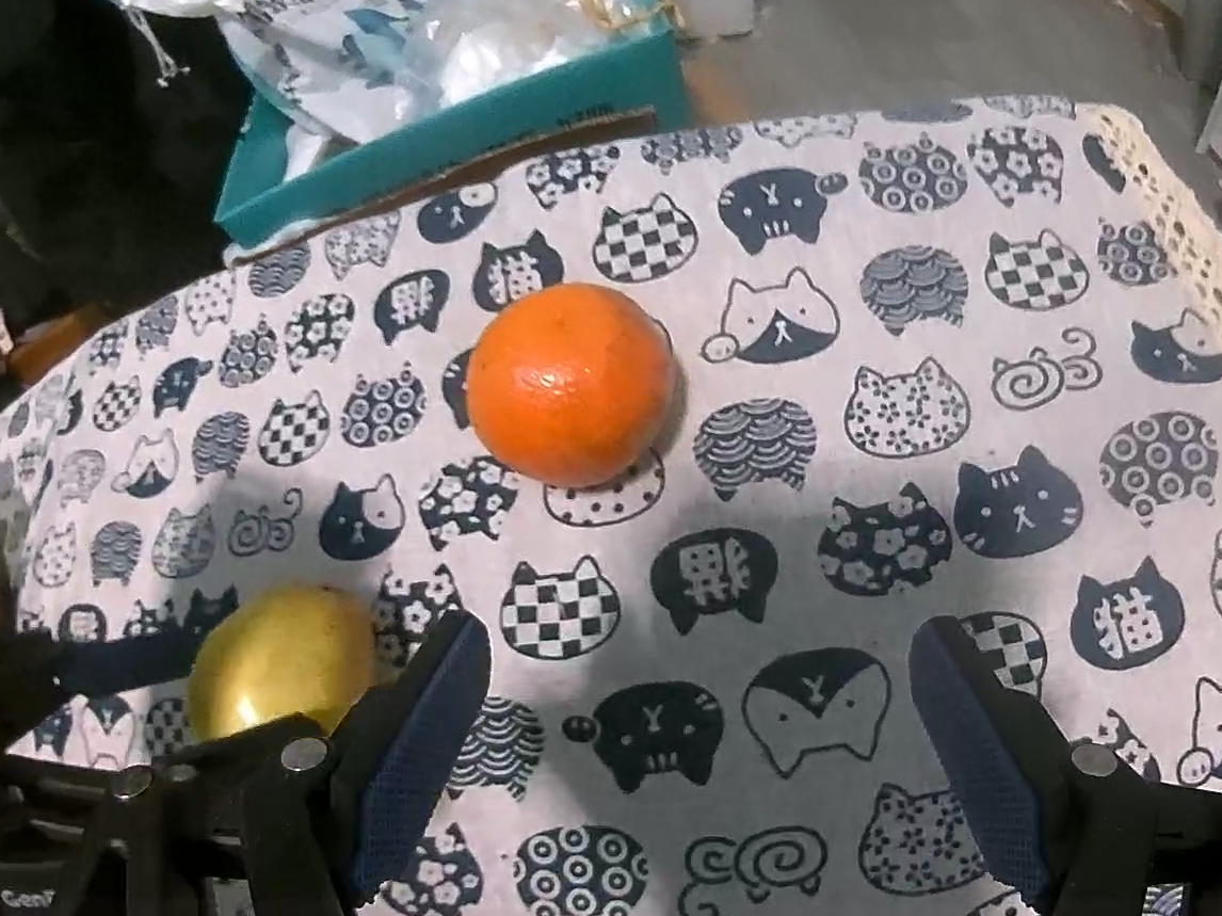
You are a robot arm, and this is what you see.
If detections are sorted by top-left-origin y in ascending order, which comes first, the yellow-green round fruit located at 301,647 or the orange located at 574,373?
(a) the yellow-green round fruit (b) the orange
b

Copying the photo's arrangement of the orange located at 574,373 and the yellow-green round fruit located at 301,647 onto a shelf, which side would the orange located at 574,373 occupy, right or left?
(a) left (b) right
b

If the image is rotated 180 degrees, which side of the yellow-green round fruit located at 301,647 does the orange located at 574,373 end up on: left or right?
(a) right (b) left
b

